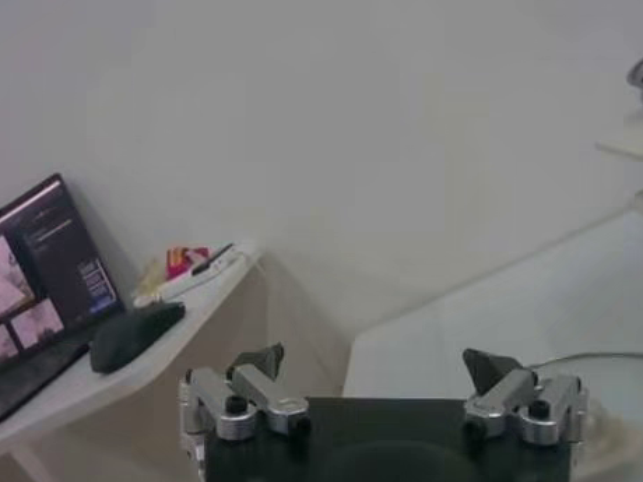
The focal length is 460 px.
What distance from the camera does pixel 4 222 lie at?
0.798 m

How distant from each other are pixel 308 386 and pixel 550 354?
0.450 metres

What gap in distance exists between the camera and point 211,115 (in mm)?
689

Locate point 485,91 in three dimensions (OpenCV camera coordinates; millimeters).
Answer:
(220, -200, 599)

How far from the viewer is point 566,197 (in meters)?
0.617

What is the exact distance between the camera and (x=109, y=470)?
35.31 inches

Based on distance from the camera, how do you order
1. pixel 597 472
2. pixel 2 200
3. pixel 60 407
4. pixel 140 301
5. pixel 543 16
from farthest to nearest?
1. pixel 2 200
2. pixel 140 301
3. pixel 543 16
4. pixel 60 407
5. pixel 597 472

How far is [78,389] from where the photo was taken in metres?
0.476

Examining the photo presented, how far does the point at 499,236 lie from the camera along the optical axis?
0.652 metres

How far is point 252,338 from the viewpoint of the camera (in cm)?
77.9

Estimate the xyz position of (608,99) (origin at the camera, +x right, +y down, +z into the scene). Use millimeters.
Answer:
(375, -184, 569)

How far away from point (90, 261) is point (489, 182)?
63.4 centimetres

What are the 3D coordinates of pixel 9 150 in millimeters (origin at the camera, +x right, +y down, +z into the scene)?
(-500, -146, 775)

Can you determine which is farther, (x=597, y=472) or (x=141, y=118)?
(x=141, y=118)

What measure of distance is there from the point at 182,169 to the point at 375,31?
351 millimetres

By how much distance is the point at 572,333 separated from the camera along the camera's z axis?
1.503 ft

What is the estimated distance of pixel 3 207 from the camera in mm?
800

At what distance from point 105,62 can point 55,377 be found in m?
0.445

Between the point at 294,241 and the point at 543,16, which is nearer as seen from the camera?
the point at 543,16

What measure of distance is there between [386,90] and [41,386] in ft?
1.887

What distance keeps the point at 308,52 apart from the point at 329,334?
432 millimetres

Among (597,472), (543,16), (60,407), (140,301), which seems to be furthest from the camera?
(140,301)

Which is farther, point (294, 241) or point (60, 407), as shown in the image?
point (294, 241)
